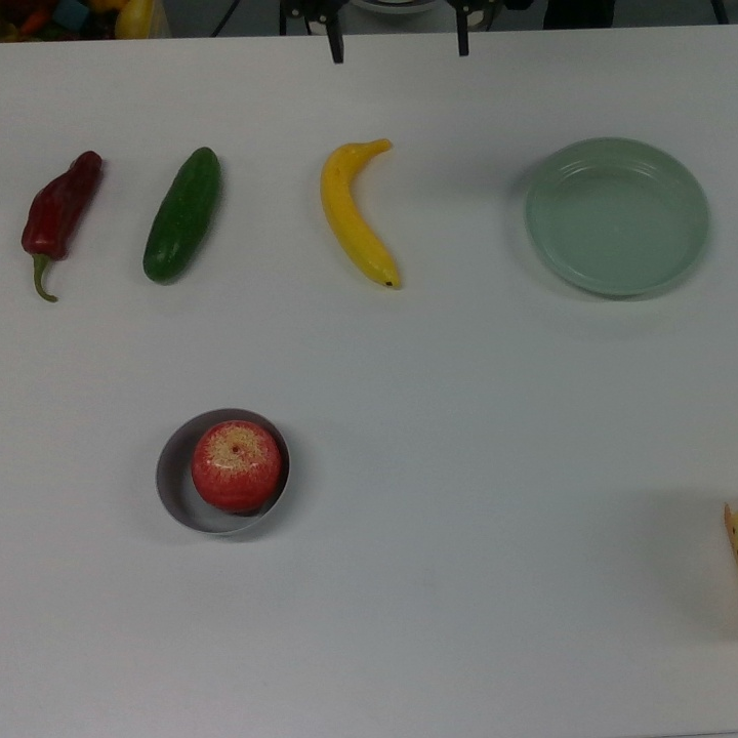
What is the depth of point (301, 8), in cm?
63.1
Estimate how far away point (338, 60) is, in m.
0.67
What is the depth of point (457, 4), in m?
0.64
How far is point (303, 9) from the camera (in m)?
0.64
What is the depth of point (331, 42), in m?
0.66
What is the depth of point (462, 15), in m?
0.64
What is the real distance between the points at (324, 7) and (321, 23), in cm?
1.3
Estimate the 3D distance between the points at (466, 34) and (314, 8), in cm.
11.0
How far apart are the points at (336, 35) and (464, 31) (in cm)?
9.2
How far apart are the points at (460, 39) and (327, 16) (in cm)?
9.6
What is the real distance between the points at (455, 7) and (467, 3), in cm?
0.9
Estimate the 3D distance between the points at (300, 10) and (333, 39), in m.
0.03
